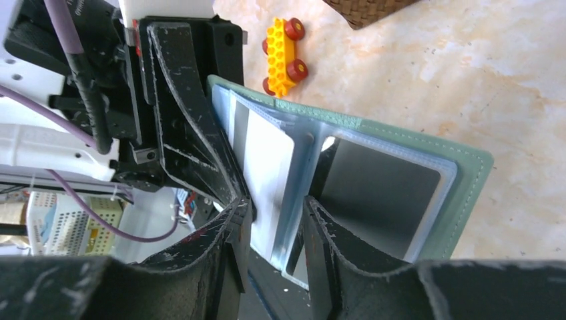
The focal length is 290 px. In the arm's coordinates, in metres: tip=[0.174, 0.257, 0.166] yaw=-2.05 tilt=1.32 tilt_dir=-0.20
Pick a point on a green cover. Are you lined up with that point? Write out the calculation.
Green cover: pixel (472, 159)
Going straight down, the gripper lands at: (275, 201)
Offset right in the picture ≈ 0.084 m
Offset up in the picture ≈ 0.010 m
Picture right, in the arm's axes = (cos(yaw), sin(yaw)) = (cos(-2.05), sin(-2.05)) = (-0.461, -0.887)
Picture up, in the arm's axes = (-sin(yaw), cos(yaw)) = (0.887, -0.461)
Move = offset right * picture right + offset up * picture up = 0.084 * (-0.461, -0.887) + 0.010 * (0.887, -0.461) = (-0.030, -0.079) m
Goal = tip + move = (0.174, 0.257) + (-0.030, -0.079) = (0.144, 0.178) m
Length of the move = sqrt((-0.030)^2 + (-0.079)^2) = 0.085 m
Lined up (within 0.02 m)? 0.085 >= 0.02, so no
